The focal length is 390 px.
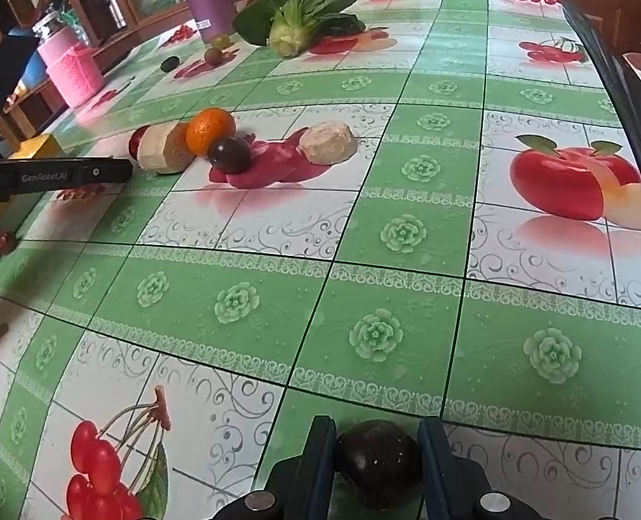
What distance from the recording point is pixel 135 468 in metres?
0.13

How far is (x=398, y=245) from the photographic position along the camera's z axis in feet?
0.56

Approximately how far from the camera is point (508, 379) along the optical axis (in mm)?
120

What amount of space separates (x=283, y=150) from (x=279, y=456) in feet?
0.60

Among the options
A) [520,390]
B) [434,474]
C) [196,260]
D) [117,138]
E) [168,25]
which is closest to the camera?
[434,474]

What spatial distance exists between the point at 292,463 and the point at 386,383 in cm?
5.4

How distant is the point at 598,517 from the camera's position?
8.0cm

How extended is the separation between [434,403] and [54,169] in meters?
0.23

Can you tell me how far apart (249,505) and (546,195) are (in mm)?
182

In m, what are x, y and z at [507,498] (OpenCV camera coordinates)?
(0.040, 0.051, 0.066)

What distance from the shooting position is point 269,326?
0.528 ft

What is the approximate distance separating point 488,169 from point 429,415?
0.13 m

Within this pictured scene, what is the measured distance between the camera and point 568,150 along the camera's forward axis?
187mm

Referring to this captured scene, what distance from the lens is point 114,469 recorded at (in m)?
0.14

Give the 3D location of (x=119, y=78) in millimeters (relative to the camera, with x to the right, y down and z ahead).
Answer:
(-353, -325, 561)

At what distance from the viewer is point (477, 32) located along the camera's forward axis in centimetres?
32.4

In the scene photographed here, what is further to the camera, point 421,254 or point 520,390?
point 421,254

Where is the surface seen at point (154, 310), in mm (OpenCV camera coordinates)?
(-85, 23, 186)

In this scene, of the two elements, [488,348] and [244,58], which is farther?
[244,58]

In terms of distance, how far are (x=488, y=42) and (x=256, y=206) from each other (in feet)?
0.90

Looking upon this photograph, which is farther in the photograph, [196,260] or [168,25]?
[168,25]

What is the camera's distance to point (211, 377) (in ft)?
0.50

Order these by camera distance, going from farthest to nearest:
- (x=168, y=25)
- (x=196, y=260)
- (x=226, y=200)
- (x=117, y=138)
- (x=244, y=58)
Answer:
1. (x=168, y=25)
2. (x=244, y=58)
3. (x=117, y=138)
4. (x=226, y=200)
5. (x=196, y=260)
